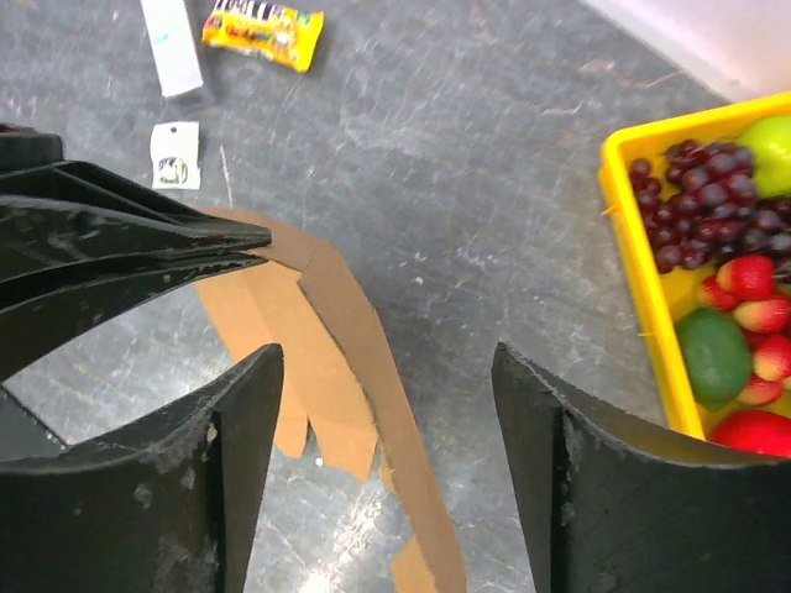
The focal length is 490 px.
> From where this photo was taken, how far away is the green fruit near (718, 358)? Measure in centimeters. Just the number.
41.0
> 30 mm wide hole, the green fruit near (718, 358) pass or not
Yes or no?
No.
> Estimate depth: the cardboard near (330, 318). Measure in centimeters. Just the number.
18.3
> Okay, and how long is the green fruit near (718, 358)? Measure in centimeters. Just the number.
8.2
